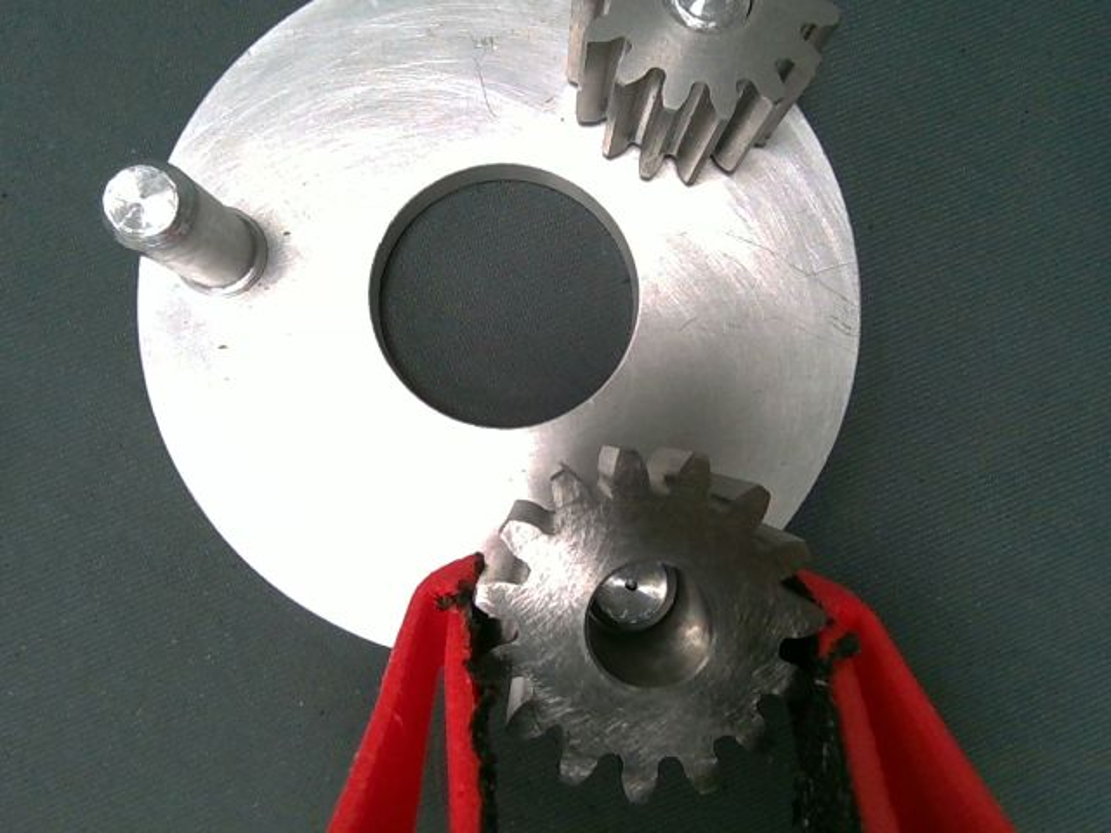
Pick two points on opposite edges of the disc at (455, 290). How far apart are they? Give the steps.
Actual size ≈ 13.1 cm
Edges: (148, 386), (832, 174)
Size in the image = √((832 - 148)² + (386 - 174)²) = 716 px
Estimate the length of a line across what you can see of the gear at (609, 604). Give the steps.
Actual size ≈ 3.4 cm
Edges: (512, 552), (775, 695)
Size in the image = √((775 - 512)² + (695 - 552)²) = 299 px
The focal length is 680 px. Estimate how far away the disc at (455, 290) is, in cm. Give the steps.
Depth = focal length · actual size / size in the image = 680 · 13.1 / 716 = 12.4 cm
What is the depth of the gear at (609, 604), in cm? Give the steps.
Depth = focal length · actual size / size in the image = 680 · 3.4 / 299 = 7.7 cm
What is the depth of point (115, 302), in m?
0.126
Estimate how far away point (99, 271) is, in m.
0.127
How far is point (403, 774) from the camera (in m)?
0.068
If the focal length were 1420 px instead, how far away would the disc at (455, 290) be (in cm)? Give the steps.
Depth = focal length · actual size / size in the image = 1420 · 13.1 / 716 = 26.0 cm
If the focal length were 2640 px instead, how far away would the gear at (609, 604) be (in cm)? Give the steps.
Depth = focal length · actual size / size in the image = 2640 · 3.4 / 299 = 30.0 cm
